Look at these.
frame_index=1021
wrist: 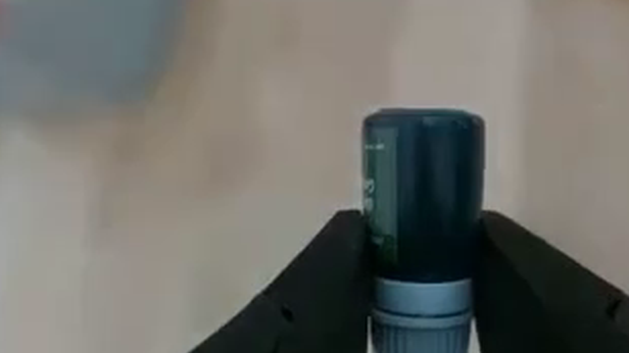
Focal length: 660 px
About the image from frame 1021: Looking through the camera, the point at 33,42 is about 255 mm away.
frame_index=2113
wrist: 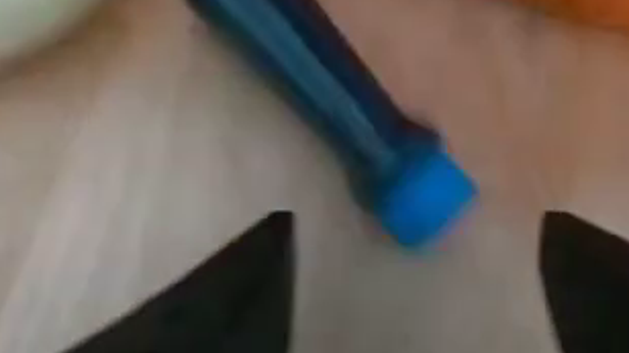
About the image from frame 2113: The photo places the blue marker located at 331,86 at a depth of 111 mm.
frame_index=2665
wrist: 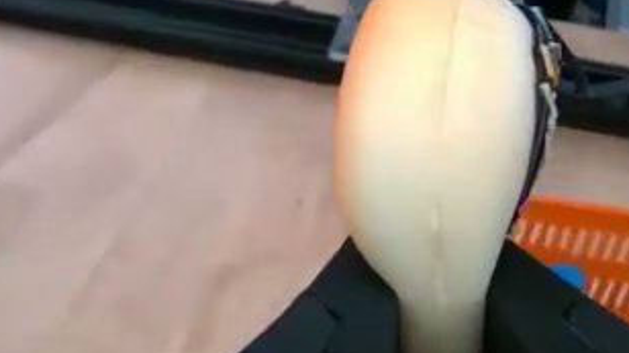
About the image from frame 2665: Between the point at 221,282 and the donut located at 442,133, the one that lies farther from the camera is the point at 221,282.
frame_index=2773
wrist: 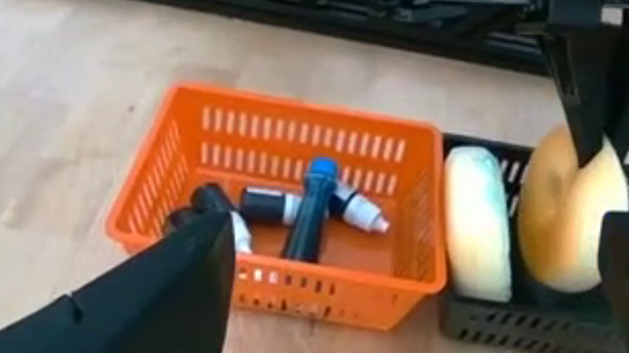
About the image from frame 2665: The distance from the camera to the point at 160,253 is 328 mm.
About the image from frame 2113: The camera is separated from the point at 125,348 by 66 mm.
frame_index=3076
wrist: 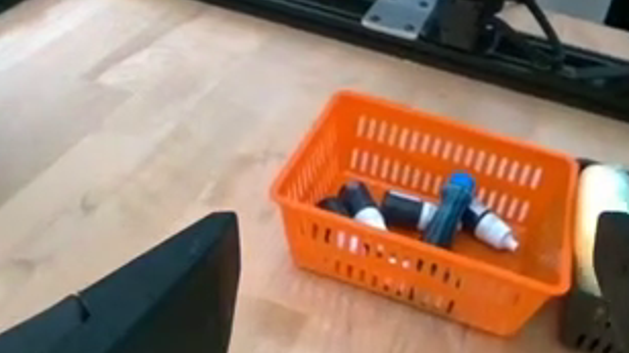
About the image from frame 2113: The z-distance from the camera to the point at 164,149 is 122 mm.
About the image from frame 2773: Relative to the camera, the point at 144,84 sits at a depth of 452 mm.
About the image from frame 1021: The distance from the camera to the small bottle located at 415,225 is 95 mm.
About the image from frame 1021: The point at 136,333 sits 281 mm from the camera.
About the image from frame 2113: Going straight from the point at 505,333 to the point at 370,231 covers 30 mm.
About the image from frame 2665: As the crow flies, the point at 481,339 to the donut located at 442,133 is 25 mm.
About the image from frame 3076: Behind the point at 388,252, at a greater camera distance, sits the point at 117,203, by 69 mm.
